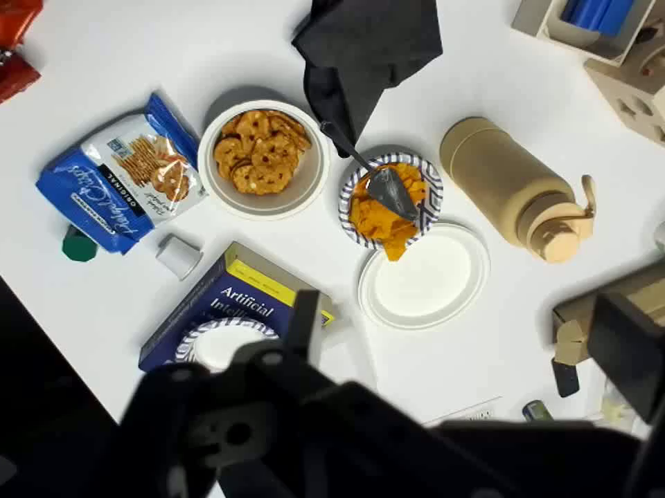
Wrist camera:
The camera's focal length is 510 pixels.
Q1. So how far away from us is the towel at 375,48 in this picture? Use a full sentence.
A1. From the viewpoint of this photo, the towel at 375,48 is 59.4 cm away.

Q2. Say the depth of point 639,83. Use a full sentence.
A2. The estimated depth of point 639,83 from the camera is 58.4 cm.

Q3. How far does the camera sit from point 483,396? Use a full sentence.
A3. The camera is separated from point 483,396 by 100.8 cm.

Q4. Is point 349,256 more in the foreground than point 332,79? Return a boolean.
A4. False

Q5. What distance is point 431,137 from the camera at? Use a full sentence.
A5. Point 431,137 has a depth from the camera of 68.9 cm.

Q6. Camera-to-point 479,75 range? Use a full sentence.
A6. Point 479,75 lies at roughly 65.4 cm from the camera.

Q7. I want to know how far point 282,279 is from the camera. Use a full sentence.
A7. Measured from the camera, point 282,279 is 71.3 cm away.

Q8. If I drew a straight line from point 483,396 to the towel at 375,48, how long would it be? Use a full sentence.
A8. The towel at 375,48 lies at a distance from point 483,396 of about 72.1 cm.

